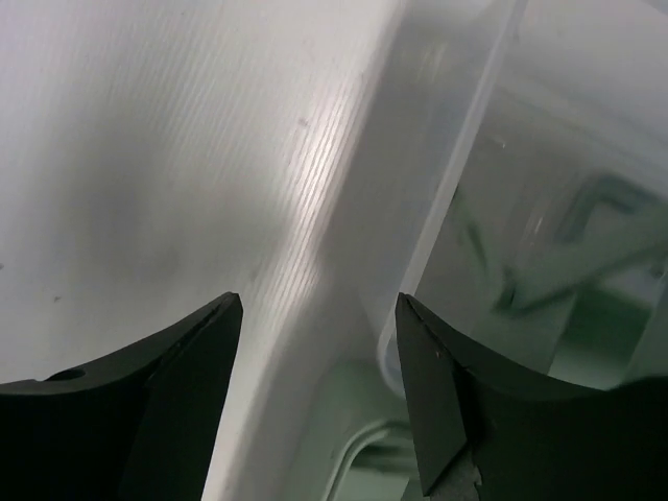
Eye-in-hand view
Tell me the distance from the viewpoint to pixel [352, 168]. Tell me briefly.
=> Pixel [352, 168] appears at a camera distance of 27.1 cm.
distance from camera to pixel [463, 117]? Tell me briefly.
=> The depth of pixel [463, 117] is 27.8 cm.
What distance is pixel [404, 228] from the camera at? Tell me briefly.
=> The z-distance from the camera to pixel [404, 228] is 28.6 cm.
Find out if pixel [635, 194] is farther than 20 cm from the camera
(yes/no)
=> Yes.
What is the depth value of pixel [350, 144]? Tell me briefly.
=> The estimated depth of pixel [350, 144] from the camera is 26.7 cm.
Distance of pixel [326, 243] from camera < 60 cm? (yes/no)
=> Yes.
